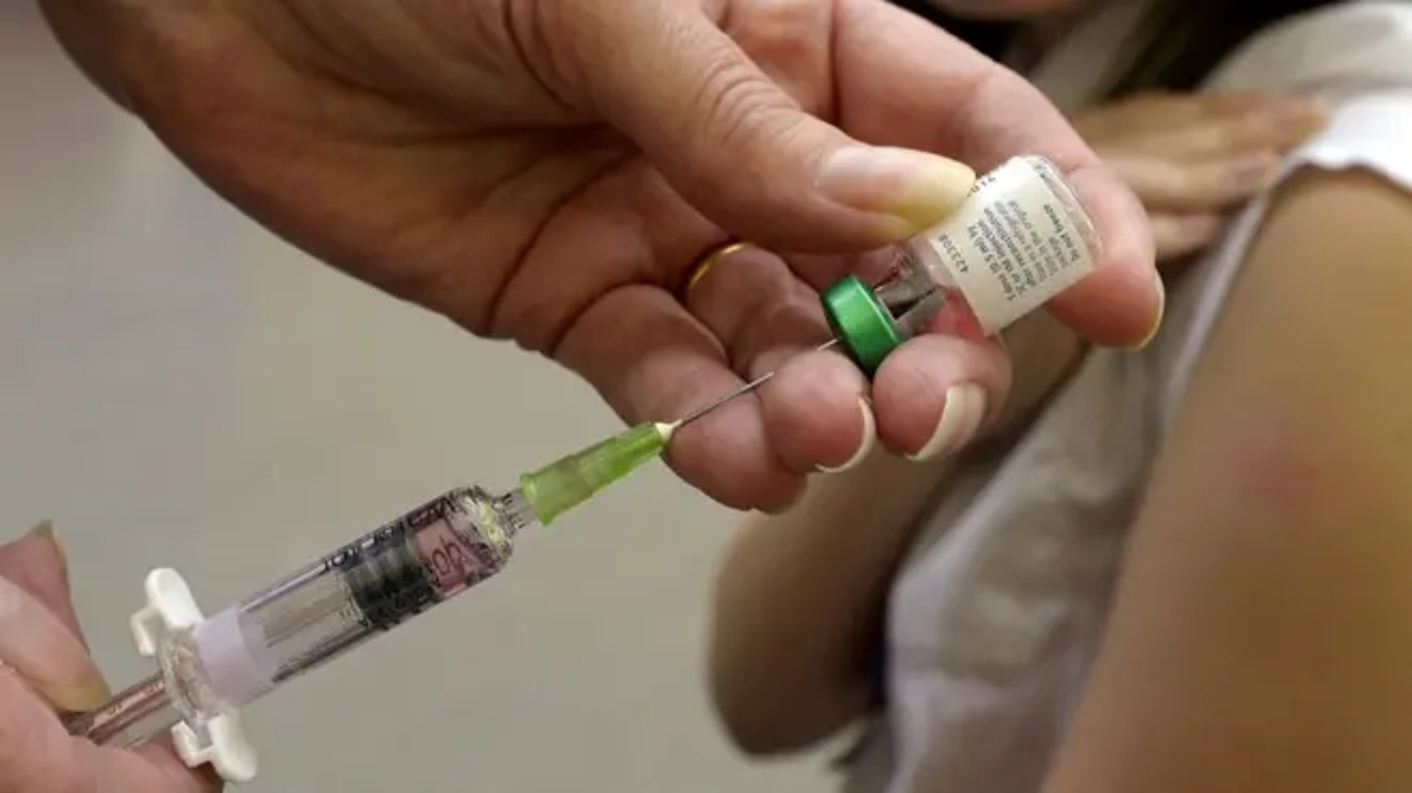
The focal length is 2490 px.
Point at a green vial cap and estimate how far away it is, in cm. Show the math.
Pixel: (861, 323)
Endpoints: (837, 283), (882, 360)
Apparent size = √((882 − 837)² + (360 − 283)²) = 89 px
Real size ≈ 1.3 cm
Depth = focal length × real size / apparent size = 2490 × 1.3 / 89 = 36.4 cm
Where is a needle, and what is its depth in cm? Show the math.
Pixel: (739, 392)
Endpoints: (672, 428), (837, 340)
Apparent size = √((837 − 672)² + (428 − 340)²) = 187 px
Real size ≈ 2.8 cm
Depth = focal length × real size / apparent size = 2490 × 2.8 / 187 = 37.3 cm
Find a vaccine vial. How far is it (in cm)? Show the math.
Pixel: (974, 266)
Endpoints: (839, 340), (1081, 204)
Apparent size = √((1081 − 839)² + (340 − 204)²) = 278 px
Real size ≈ 3.8 cm
Depth = focal length × real size / apparent size = 2490 × 3.8 / 278 = 34.0 cm
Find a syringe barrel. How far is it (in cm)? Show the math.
Pixel: (356, 593)
Endpoints: (206, 674), (514, 511)
Apparent size = √((514 − 206)² + (674 − 511)²) = 348 px
Real size ≈ 5.0 cm
Depth = focal length × real size / apparent size = 2490 × 5.0 / 348 = 35.8 cm
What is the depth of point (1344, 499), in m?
0.381
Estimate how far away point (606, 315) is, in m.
0.413
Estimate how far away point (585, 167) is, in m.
0.433
